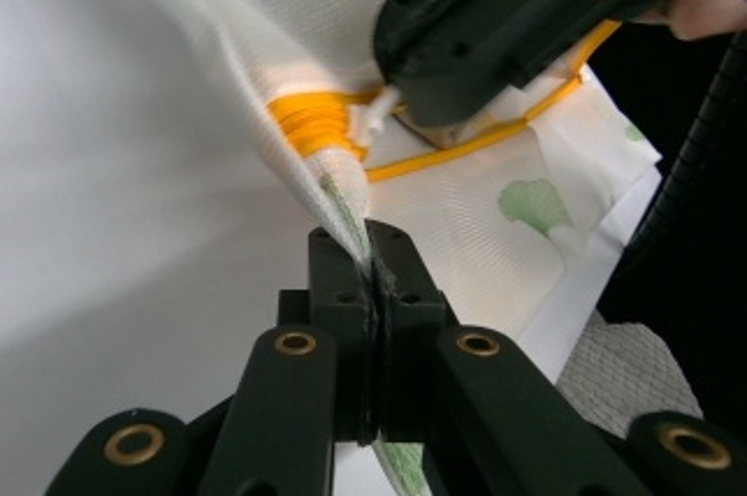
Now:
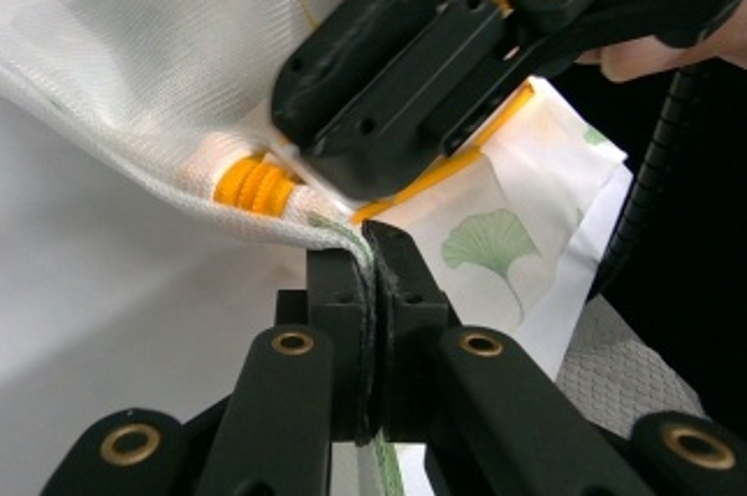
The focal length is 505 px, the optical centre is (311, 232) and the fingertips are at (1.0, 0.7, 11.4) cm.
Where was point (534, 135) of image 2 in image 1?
[578, 121]
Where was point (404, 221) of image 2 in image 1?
[461, 175]
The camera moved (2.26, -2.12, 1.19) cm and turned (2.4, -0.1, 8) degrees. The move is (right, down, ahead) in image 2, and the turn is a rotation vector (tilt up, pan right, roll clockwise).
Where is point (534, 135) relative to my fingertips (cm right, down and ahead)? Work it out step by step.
Same point in image 1: (578, 121)
Lens distortion: small
With the camera's turn undone = (578, 121) rotated by (-2.4, 0.1, -8) degrees = (560, 107)
Disparity in y = 107 − 135 = -28 px
Pixels from centre = 107 − 232 = -125 px
Depth = (focal length × move down − pixels from centre × move ahead) / disparity = (505 × (-2.12) − (-125) × 1.19) / (-28) = (-1070.6 − (-148.75)) / (-28) = -921.85 / (-28) = 32.9 cm
Right of the camera ≈ 14.7 cm
Down from the camera ≈ -6.3 cm
Offset = (right, down, depth) − fingertips = (14.7, -6.3, 32.9) − (1.0, 0.7, 11.4) = (13.7, -7.0, 21.5) cm
If I closed now, would that point be between the fingertips? no
